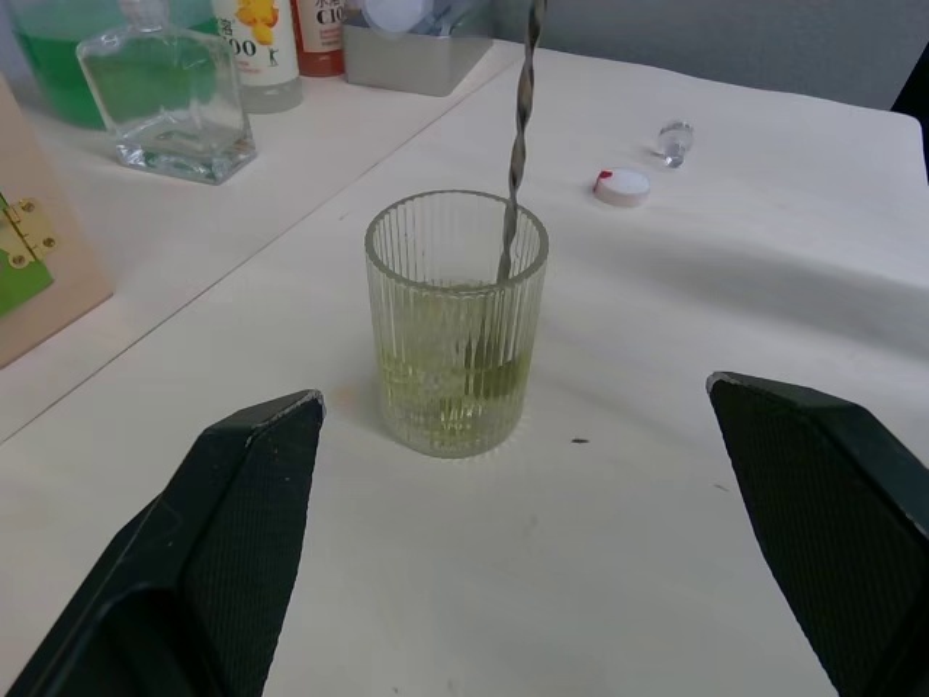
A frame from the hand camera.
If the white cap near (617, 188) were pushed straight toward the red bottle near (314, 28), which way would it move from the camera's view, left or right?
Left
Measuring how far the white cap near (617, 188) is from the red bottle near (314, 28), with the tape's end hooked on the white cap near (617, 188), which way does the tape run across the photo: right or left?
Left
If this picture were rotated 90 degrees clockwise, which of the red bottle near (314, 28) or the white cap near (617, 188) would be further left?
The white cap
